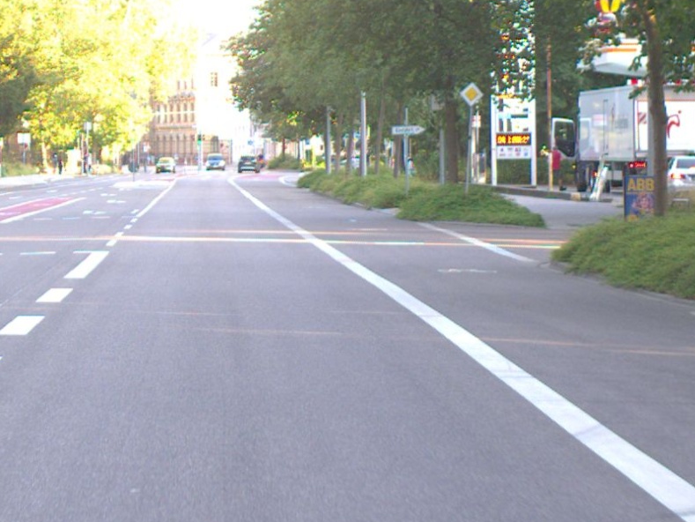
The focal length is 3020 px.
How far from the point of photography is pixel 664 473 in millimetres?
15117

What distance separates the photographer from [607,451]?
635 inches

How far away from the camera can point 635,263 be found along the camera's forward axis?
1508 inches

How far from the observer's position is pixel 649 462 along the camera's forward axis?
15623mm
